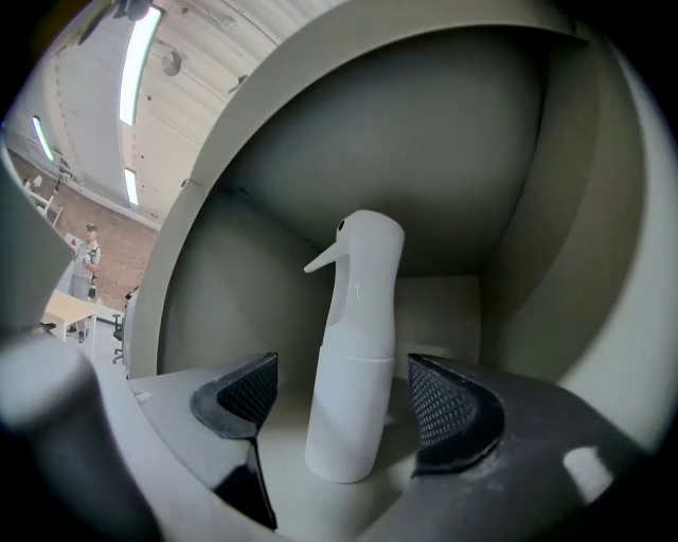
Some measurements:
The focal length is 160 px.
(1) Which of these is closer to the viewer: pixel (x=436, y=293) or pixel (x=371, y=368)?
Solution: Pixel (x=371, y=368).
(2) Which of these is closer to the viewer: pixel (x=414, y=203) or pixel (x=480, y=281)?
Solution: Pixel (x=414, y=203).
(3) Which of these is closer to the viewer: pixel (x=327, y=201) or pixel (x=212, y=383)?
Solution: Pixel (x=212, y=383).
(4) What is the depth value of pixel (x=435, y=264)? (Unit: cm) Roughly is fine.
Solution: About 25 cm.
